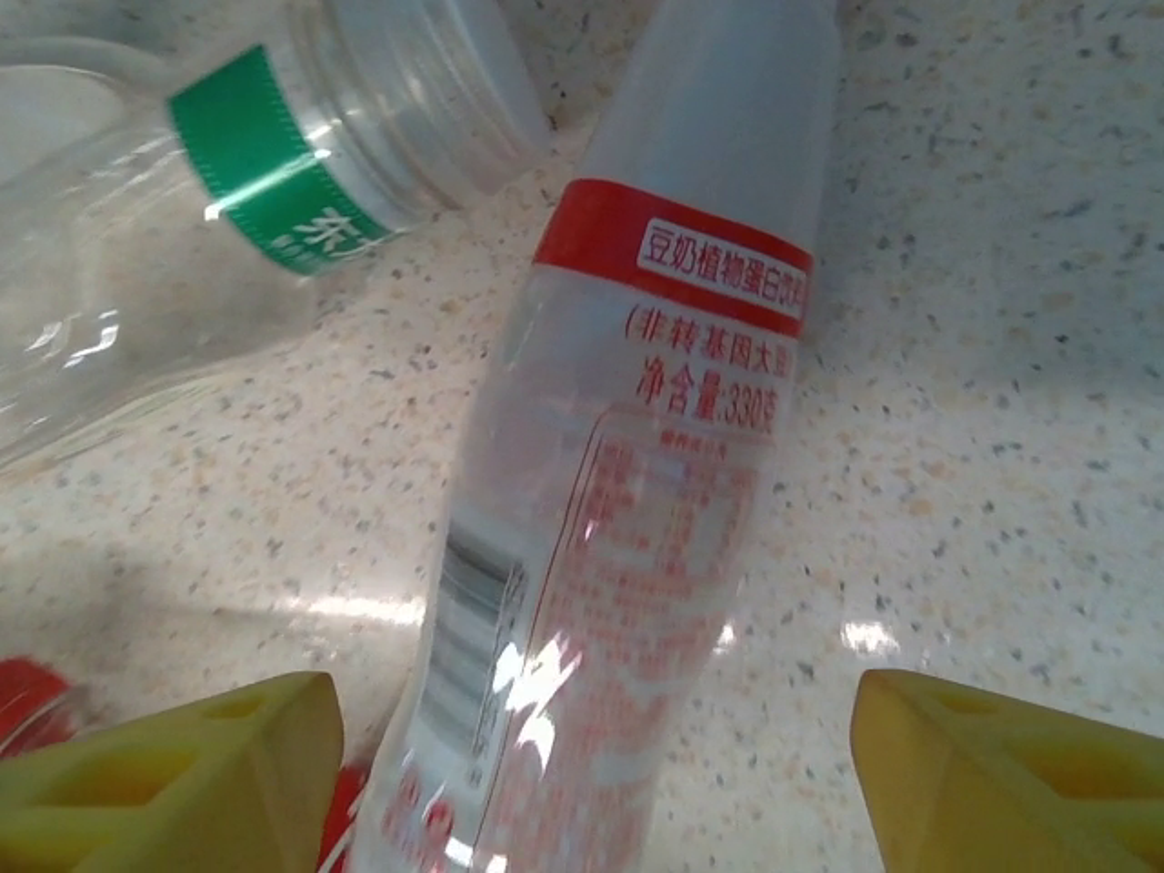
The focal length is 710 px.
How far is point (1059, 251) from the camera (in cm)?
13.3
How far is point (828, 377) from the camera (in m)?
0.15
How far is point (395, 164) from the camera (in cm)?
10.8
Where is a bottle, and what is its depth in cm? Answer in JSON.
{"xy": [612, 477], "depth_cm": 10.2}
